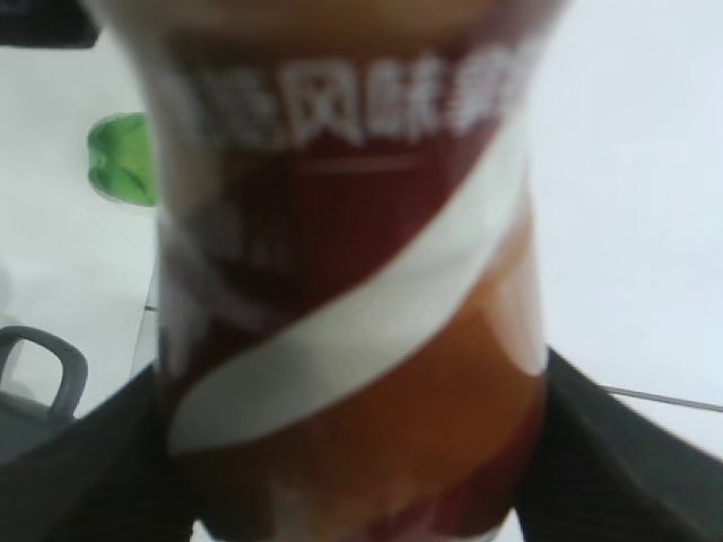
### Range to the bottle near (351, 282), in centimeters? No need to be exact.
7 centimeters.

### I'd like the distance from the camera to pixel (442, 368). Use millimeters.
71 millimeters.

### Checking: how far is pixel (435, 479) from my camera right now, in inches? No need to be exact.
3 inches.

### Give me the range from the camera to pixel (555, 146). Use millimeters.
415 millimeters.

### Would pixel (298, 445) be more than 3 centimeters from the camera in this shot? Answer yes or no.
Yes.

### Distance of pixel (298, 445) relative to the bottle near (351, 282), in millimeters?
21 millimeters.

